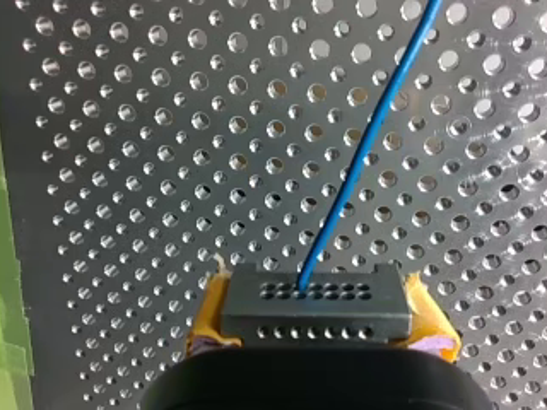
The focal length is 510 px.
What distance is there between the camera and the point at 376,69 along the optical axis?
244 millimetres

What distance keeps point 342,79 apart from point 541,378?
0.687 ft

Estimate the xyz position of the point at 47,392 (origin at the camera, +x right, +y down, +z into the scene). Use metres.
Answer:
(-0.164, 0.136, 0.384)

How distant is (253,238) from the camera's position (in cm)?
29.6

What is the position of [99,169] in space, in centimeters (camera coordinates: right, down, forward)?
(-9.7, -2.0, 29.8)

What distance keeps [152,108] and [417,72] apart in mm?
136

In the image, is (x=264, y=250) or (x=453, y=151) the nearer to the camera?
(x=453, y=151)

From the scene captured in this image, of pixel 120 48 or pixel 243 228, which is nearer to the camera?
pixel 120 48

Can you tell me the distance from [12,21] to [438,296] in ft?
0.879

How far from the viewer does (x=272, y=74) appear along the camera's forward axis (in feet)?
0.838

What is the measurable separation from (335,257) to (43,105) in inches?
7.06

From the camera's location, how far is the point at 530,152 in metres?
0.244

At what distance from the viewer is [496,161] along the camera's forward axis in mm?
249

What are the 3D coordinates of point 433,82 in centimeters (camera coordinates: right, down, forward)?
(7.5, -5.8, 24.0)

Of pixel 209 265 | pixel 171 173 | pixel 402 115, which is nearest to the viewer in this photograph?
pixel 402 115

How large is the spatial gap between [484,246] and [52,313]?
10.89 inches

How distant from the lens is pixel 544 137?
0.242 metres

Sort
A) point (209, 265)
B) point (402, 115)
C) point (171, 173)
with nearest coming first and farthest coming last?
1. point (402, 115)
2. point (171, 173)
3. point (209, 265)

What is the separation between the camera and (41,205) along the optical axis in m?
0.317

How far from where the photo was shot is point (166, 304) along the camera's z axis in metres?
0.328

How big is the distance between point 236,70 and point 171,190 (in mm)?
80

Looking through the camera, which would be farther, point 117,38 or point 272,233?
point 272,233

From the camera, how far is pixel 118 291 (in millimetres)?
332
